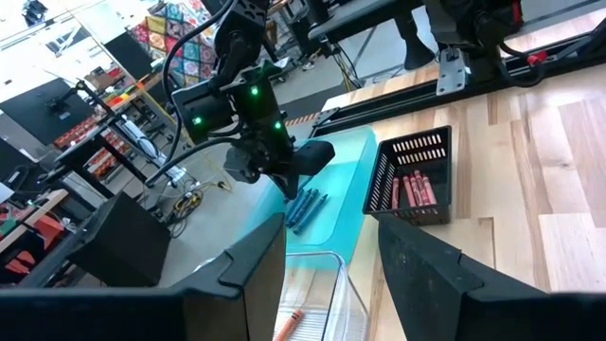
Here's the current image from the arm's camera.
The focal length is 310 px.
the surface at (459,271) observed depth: 66 mm
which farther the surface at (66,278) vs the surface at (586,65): The surface at (66,278)
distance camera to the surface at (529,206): 352 mm
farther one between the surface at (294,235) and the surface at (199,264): The surface at (199,264)
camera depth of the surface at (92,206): 2702 mm
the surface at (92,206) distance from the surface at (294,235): 2879 mm
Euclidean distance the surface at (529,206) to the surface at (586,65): 280 mm
